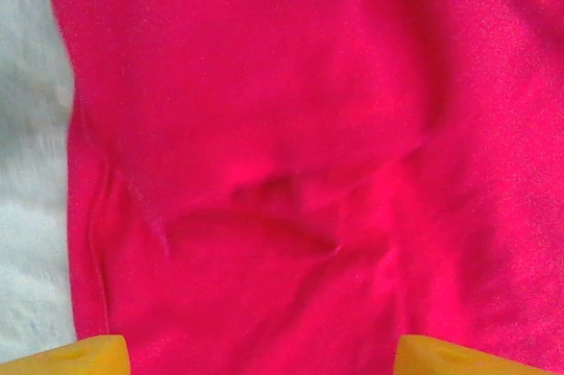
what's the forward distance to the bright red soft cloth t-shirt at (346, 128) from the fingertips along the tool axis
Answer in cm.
The bright red soft cloth t-shirt at (346, 128) is 11.3 cm ahead.

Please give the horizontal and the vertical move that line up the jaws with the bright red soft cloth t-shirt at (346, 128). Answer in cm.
3.9 cm right and 2.3 cm up in the gripper's frame.

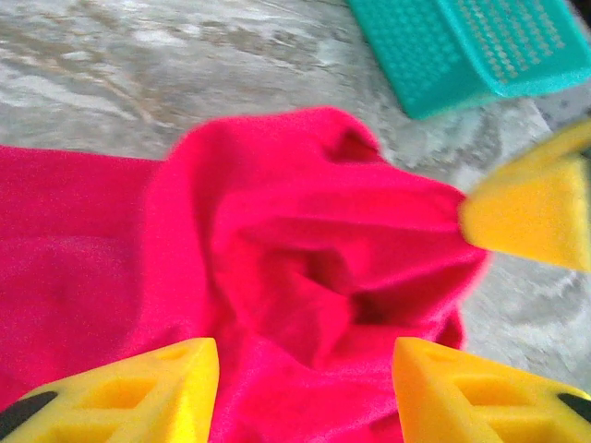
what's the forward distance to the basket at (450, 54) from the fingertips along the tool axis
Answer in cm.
The basket at (450, 54) is 28.0 cm ahead.

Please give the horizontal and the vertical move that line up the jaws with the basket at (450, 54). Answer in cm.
12.7 cm right and 6.8 cm up in the gripper's frame.

